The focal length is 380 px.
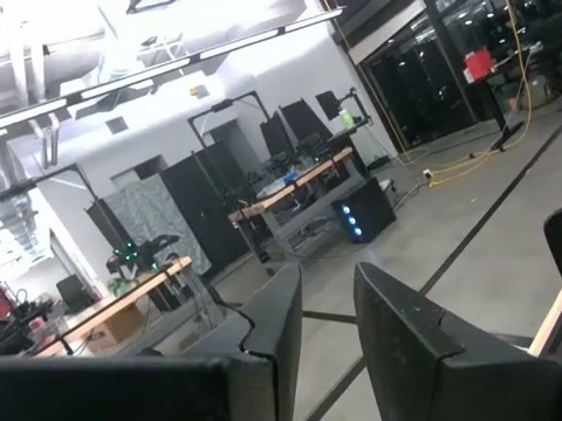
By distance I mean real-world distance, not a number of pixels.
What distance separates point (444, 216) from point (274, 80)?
2967mm

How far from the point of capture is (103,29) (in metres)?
3.660

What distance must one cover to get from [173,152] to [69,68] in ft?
4.355

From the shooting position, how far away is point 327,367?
2.096 m

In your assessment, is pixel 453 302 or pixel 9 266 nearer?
pixel 453 302

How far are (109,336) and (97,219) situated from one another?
1.109 m

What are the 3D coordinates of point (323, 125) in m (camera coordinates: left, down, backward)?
(-0.501, -0.987, -4.412)

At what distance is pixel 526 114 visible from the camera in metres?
4.116

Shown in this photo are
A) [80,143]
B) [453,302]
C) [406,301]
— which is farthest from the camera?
[80,143]

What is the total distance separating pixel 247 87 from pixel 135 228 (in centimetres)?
223.6

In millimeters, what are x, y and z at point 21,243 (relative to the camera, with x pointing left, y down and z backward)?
(2382, 308, -3561)

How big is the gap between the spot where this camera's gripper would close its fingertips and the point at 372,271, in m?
0.016

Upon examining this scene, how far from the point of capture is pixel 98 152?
169.94 inches

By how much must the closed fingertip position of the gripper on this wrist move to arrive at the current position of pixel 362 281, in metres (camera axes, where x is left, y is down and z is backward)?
(-0.005, -0.003, 0.016)

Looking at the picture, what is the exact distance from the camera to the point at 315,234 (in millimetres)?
4253

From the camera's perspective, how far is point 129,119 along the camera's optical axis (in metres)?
4.476

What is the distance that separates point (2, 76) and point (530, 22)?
16.385ft

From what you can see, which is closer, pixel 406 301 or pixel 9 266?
pixel 406 301

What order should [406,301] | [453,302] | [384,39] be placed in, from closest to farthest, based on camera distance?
[406,301], [453,302], [384,39]

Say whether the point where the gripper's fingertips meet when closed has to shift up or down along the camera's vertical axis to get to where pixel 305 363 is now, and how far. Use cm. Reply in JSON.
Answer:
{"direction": "down", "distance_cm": 90.5}

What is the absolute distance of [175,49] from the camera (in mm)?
4308

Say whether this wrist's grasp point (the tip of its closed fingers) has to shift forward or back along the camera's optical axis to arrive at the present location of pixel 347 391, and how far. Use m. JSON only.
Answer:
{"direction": "forward", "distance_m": 1.723}

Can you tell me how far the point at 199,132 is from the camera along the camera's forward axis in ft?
14.197

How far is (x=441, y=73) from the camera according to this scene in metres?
4.804

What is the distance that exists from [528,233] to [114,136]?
13.601ft

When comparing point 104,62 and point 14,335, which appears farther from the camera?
point 104,62

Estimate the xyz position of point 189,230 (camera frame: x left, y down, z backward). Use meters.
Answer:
(1.061, 0.239, -4.452)
